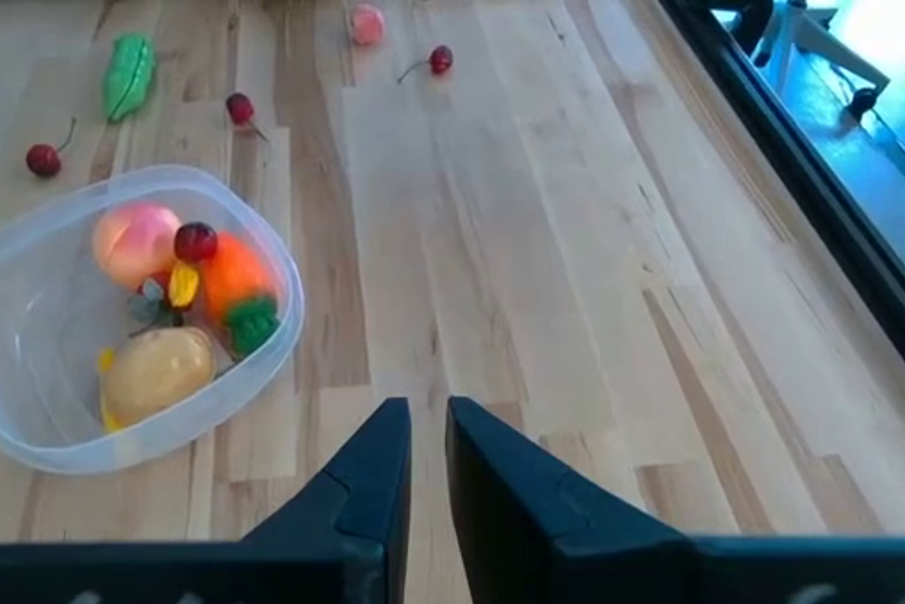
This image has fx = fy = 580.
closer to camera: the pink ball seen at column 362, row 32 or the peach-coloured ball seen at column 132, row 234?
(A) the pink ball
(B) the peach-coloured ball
B
